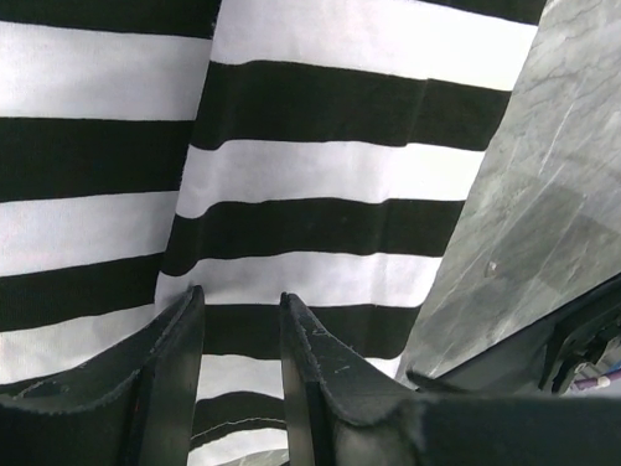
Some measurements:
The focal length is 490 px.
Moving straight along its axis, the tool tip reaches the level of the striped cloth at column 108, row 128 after 0.9 centimetres.
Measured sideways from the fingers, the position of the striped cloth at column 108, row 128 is 2.9 centimetres to the left.
